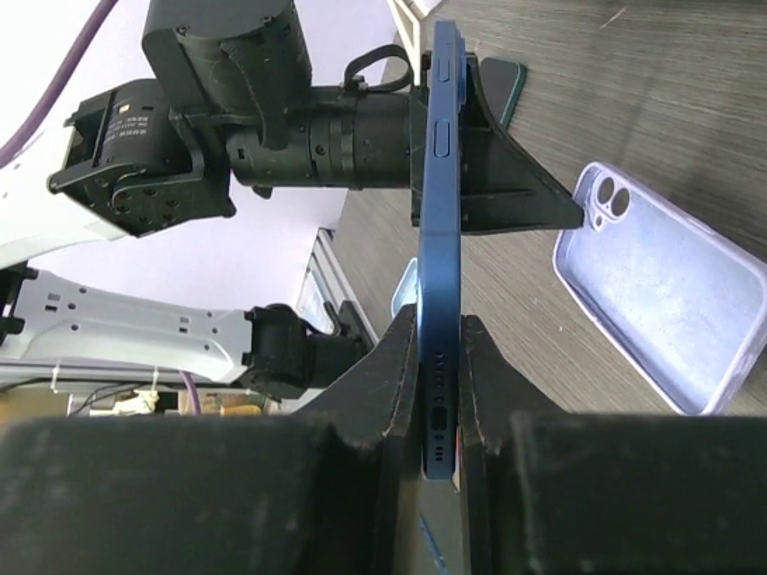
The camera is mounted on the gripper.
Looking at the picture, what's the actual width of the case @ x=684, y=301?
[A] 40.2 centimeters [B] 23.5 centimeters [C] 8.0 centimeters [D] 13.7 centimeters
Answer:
C
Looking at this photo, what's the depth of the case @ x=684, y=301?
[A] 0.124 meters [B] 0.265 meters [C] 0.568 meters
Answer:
B
